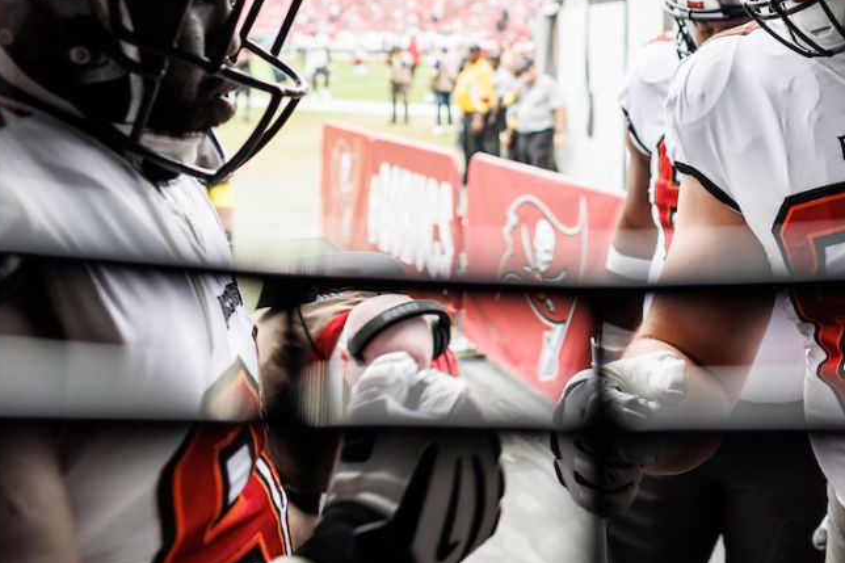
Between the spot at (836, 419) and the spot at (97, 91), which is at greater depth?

spot at (836, 419)

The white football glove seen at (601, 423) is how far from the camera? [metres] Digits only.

1.21

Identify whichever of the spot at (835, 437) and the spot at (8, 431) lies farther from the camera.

spot at (835, 437)

